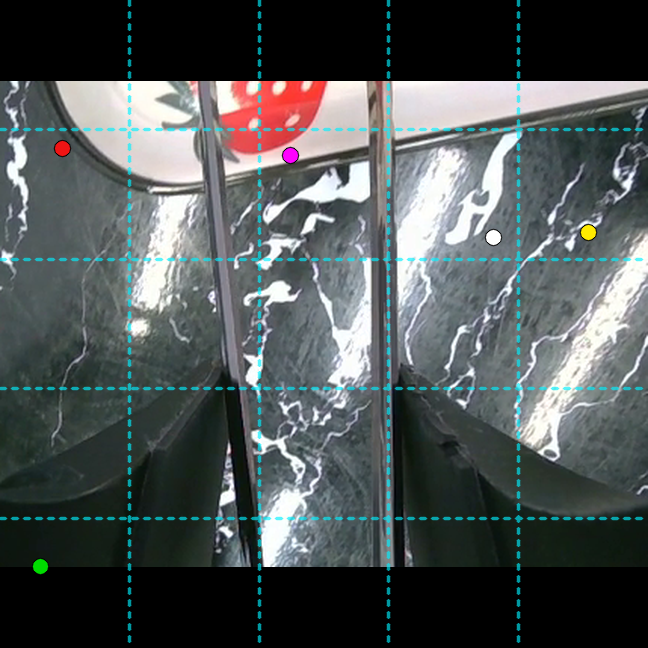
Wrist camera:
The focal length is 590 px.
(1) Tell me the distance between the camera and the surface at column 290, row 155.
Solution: 8.2 in
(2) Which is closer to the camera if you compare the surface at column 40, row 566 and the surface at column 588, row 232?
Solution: The surface at column 40, row 566
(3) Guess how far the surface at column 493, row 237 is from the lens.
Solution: 9.3 in
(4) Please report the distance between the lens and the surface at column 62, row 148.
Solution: 8.8 in
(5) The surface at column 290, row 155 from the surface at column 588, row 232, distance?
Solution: 4.8 in
